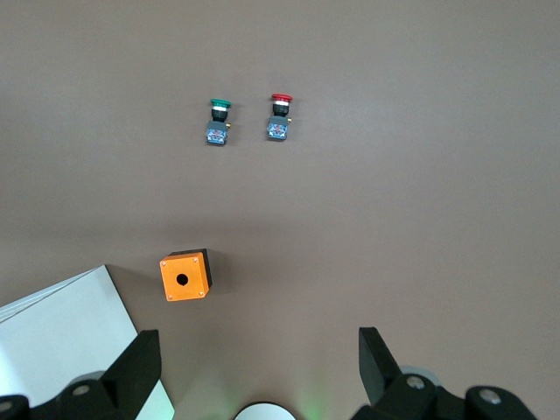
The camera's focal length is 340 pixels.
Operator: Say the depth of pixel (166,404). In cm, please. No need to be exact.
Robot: 70
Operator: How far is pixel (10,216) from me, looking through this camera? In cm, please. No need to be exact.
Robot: 67
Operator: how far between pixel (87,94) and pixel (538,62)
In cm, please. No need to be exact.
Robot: 82
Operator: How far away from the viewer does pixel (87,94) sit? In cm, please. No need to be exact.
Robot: 63
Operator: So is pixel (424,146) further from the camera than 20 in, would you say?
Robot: Yes.
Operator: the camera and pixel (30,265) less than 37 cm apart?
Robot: No.
